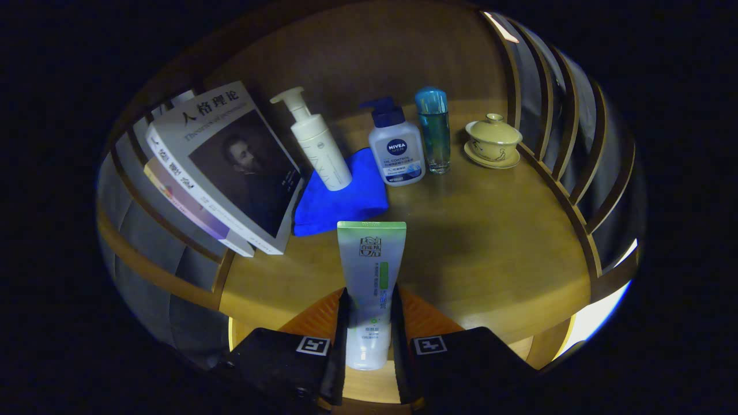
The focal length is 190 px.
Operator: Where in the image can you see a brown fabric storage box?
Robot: Not in view.
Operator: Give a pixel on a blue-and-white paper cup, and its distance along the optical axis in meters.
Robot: Can't see any blue-and-white paper cup.
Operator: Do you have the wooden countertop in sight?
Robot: Yep.
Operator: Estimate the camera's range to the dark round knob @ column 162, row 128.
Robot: No dark round knob in view.
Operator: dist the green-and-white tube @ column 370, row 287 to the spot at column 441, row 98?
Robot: 0.21 m.
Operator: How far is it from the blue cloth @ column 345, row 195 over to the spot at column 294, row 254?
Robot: 0.12 m.
